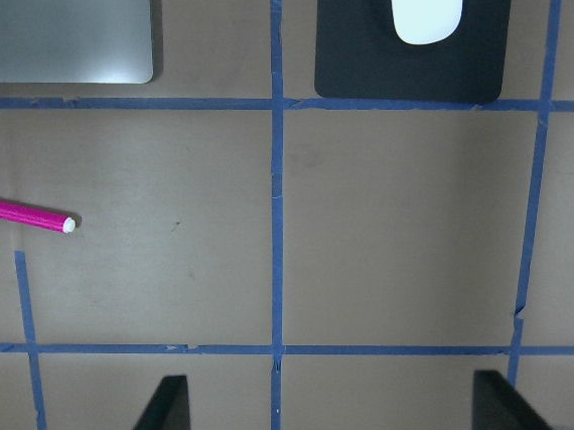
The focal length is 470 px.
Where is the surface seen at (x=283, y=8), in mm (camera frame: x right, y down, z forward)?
(-3, -178, 399)

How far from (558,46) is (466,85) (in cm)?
8.6

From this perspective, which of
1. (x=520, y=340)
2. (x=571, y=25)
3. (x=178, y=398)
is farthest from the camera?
(x=520, y=340)

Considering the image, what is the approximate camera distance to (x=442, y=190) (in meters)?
0.432

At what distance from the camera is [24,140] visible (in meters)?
0.428

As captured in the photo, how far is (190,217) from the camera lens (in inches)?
17.39

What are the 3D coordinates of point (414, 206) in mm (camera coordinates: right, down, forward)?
(120, -8, 436)

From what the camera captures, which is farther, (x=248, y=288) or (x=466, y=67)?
(x=248, y=288)

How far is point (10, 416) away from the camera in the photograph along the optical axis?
0.493m

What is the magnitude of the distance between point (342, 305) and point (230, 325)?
0.374ft

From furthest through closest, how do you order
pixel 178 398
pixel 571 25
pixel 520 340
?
pixel 520 340, pixel 571 25, pixel 178 398

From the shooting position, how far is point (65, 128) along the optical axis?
1.394ft

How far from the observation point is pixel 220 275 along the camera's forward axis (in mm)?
454

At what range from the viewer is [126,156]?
43.0 centimetres

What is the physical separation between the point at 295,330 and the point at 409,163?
0.649 feet

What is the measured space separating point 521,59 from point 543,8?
0.149ft

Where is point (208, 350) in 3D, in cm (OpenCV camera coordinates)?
(-7.9, 13.7, 47.3)

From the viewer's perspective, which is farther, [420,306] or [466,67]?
[420,306]

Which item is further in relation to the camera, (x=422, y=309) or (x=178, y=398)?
(x=422, y=309)

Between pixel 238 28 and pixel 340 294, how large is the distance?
0.264 meters

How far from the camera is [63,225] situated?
434mm

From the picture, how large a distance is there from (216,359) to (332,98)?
0.923ft

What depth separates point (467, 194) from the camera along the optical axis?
433mm
